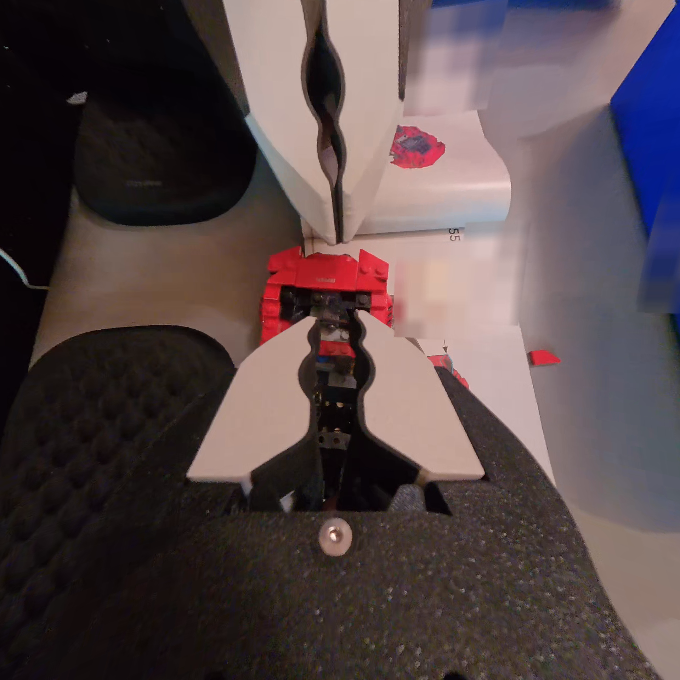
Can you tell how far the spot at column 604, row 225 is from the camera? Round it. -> About 18 cm.
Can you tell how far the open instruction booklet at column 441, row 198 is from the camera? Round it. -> About 17 cm.
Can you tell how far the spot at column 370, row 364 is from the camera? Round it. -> About 10 cm.
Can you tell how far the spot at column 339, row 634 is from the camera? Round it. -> About 4 cm.
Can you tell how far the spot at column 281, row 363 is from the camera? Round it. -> About 10 cm.
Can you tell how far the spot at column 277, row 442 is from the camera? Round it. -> About 7 cm.
